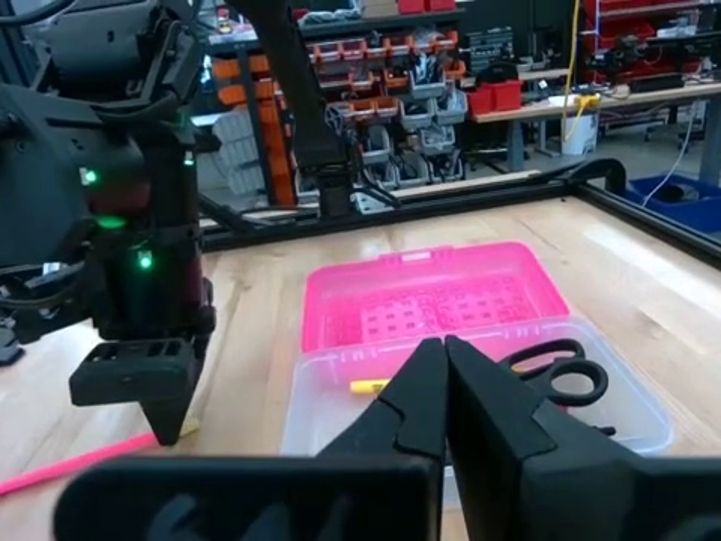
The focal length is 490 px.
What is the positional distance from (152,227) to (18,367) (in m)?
0.270

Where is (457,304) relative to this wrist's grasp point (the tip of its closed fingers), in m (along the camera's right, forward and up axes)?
(0.071, 0.334, -0.012)

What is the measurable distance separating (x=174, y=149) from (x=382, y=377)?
20.5 centimetres

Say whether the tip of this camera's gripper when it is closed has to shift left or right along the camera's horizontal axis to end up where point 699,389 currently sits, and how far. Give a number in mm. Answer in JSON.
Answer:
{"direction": "right", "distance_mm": 207}

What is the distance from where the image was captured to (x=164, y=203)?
0.300 meters

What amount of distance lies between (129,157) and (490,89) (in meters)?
2.009

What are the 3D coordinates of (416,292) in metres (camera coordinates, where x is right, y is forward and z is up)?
(0.055, 0.468, -0.021)

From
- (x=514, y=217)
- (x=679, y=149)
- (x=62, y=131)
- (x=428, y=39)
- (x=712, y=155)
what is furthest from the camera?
(x=679, y=149)

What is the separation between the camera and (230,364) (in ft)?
1.363

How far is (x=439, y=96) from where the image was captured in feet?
6.382

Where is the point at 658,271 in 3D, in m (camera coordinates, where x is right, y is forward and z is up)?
(0.291, 0.454, -0.001)

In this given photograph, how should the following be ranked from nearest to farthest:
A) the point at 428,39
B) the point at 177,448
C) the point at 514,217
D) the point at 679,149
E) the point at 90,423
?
the point at 177,448 → the point at 90,423 → the point at 514,217 → the point at 428,39 → the point at 679,149

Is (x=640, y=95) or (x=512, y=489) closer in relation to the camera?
(x=512, y=489)

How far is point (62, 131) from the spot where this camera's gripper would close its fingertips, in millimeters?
212

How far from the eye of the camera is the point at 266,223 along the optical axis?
68.3 centimetres

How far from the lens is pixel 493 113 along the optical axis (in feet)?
6.509

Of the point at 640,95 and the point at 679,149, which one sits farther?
the point at 679,149

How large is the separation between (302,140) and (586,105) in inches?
68.72

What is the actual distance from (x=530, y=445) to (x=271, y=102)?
2511mm

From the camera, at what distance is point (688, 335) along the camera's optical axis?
36.0 cm

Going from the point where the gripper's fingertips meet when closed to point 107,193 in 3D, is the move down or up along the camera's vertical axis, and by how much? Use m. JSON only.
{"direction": "up", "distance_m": 0.057}

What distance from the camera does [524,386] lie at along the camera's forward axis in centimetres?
7.7

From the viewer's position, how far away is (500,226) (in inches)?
24.31

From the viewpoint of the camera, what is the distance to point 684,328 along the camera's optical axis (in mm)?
368

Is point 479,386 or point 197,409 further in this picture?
point 197,409

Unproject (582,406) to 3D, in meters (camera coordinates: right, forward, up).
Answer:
(0.136, 0.288, -0.083)

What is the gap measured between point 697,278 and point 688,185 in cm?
231.4
